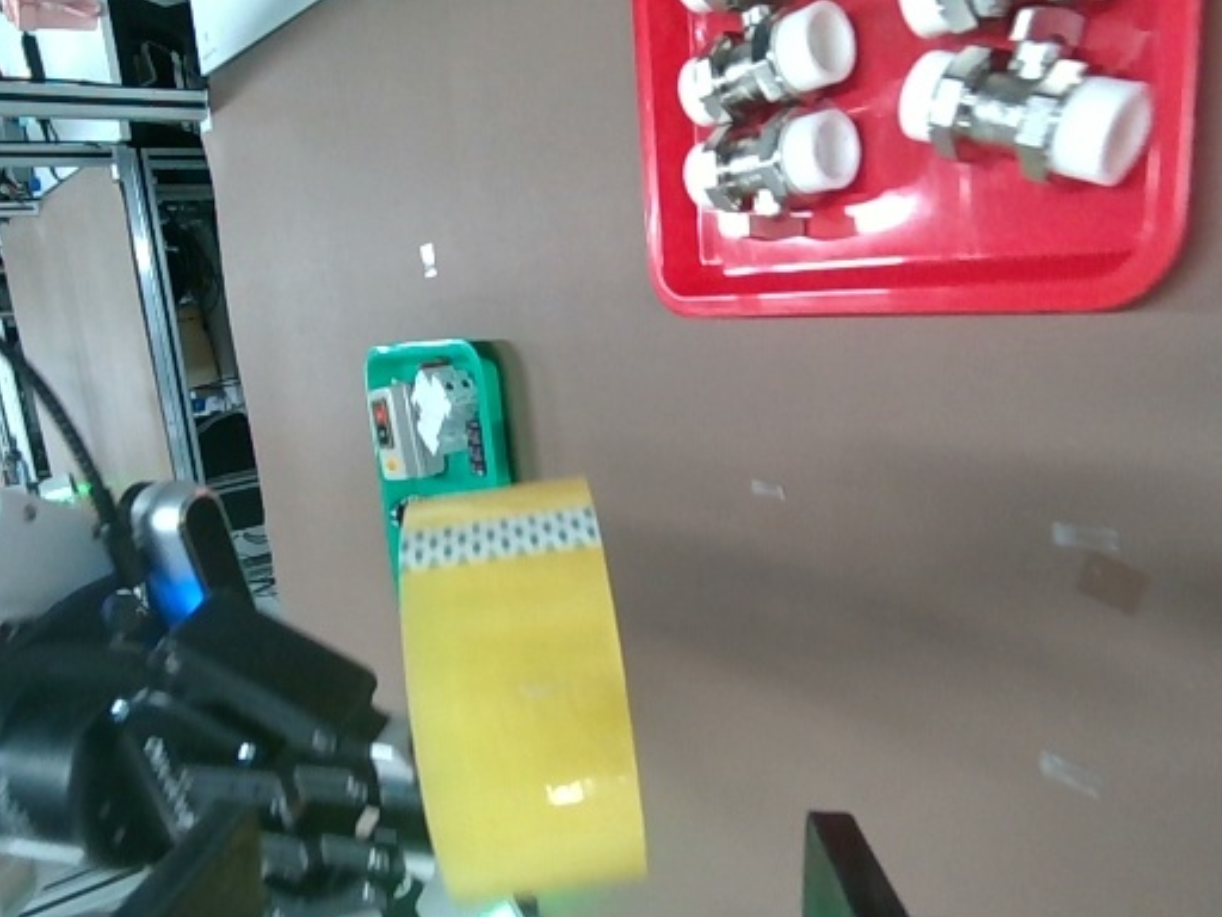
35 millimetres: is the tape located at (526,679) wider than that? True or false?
True

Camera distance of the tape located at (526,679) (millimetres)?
216 millimetres

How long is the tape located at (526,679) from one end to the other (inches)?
3.9 inches

